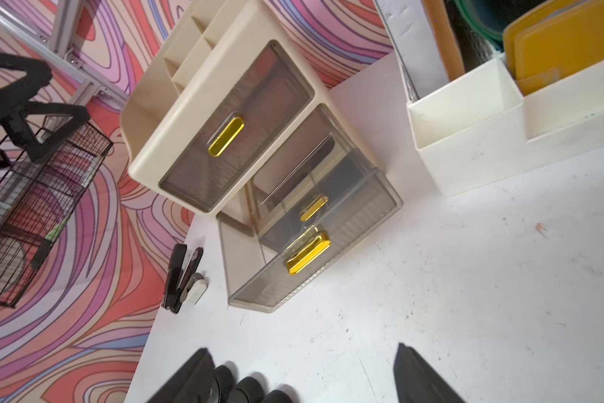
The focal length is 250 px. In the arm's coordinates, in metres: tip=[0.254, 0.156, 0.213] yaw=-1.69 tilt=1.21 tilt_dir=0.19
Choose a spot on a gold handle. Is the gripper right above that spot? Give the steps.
Gold handle: at (320, 243)
Going straight down, the gripper lands at: (450, 396)
Offset right in the image ~ -0.052 m
Offset up in the image ~ 0.109 m
Image right, in the arm's axes = (cos(yaw), sin(yaw)) = (cos(-1.69), sin(-1.69)) = (-0.119, -0.993)
Image up, in the arm's axes = (-sin(yaw), cos(yaw)) = (0.993, -0.119)
Move = offset right * image right + offset up * image up = -0.052 * (-0.119, -0.993) + 0.109 * (0.993, -0.119) = (0.114, 0.039) m
New position = tip + move = (0.254, 0.156) + (0.114, 0.039) = (0.368, 0.195) m
Length of the move = sqrt(0.114**2 + 0.039**2) = 0.120 m
Lined up (within 0.02 m)? 0.120 >= 0.02, so no
